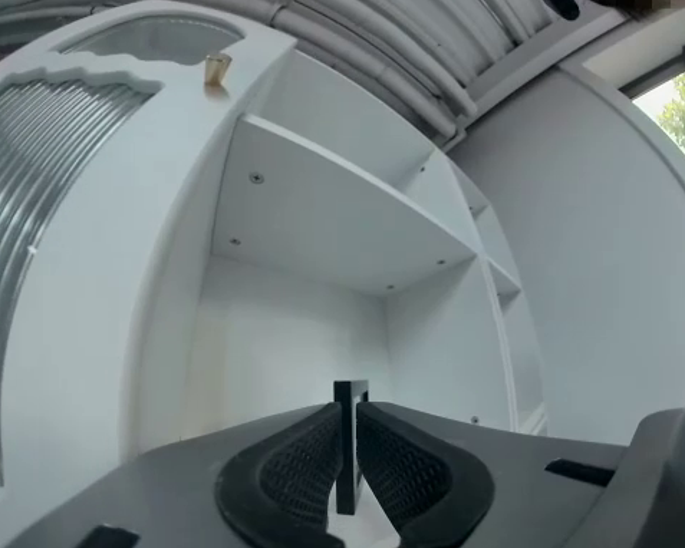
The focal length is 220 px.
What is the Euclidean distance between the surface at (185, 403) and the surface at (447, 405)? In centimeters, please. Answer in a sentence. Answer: The straight-line distance between the surface at (185, 403) and the surface at (447, 405) is 40.8 cm.
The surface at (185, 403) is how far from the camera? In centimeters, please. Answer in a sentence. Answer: From where the picture was taken, the surface at (185, 403) is about 22.6 cm away.
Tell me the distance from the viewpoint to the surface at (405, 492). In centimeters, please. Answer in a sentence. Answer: From where the picture was taken, the surface at (405, 492) is about 6.1 cm away.
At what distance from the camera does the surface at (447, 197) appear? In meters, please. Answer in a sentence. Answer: The distance from the camera to the surface at (447, 197) is 0.437 m.
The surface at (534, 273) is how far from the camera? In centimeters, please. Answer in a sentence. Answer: The surface at (534, 273) is at a depth of 70.6 cm.
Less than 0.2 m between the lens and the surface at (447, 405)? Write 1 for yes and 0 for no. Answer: 0
